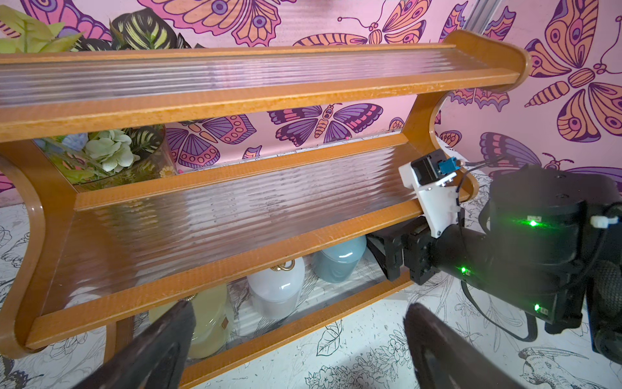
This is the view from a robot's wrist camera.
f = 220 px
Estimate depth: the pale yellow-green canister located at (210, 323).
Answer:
22.7 cm
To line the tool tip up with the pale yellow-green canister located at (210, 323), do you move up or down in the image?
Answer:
down
